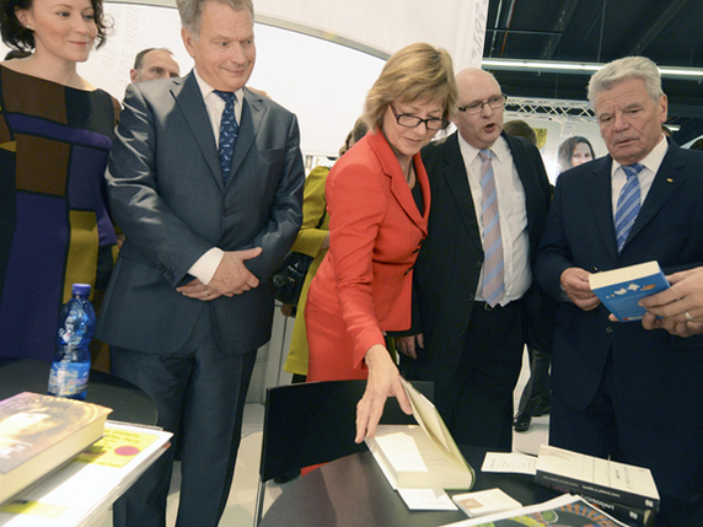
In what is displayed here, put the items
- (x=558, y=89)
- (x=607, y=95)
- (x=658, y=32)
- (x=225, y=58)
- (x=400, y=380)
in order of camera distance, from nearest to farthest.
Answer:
(x=400, y=380)
(x=225, y=58)
(x=607, y=95)
(x=658, y=32)
(x=558, y=89)

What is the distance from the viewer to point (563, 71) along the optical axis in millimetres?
11834

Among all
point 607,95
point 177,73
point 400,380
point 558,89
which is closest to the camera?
point 400,380

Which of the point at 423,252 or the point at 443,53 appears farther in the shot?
the point at 423,252

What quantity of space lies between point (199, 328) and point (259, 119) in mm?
631

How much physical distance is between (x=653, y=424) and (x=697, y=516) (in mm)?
777

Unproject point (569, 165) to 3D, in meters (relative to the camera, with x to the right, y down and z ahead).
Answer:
(2.30, -1.04, 5.85)

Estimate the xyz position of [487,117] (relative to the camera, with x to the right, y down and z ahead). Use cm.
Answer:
(51, -55, 209)

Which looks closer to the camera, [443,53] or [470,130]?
[443,53]

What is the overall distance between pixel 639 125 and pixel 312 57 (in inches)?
45.0

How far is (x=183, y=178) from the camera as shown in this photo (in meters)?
1.59

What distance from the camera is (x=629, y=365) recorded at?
1734 mm

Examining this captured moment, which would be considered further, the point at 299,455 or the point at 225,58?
the point at 225,58

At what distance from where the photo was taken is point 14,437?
726 millimetres

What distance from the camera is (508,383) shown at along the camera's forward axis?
214 centimetres

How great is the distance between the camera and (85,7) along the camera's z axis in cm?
158

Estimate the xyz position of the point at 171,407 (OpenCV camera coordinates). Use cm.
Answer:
(-51, 40, 163)

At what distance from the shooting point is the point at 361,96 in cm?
169

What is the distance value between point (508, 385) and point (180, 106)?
151 cm

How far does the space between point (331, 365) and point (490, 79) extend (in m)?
1.18

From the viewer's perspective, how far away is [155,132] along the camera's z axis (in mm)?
1599

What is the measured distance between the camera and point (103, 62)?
72.8 inches

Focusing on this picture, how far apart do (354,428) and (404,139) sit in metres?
0.83
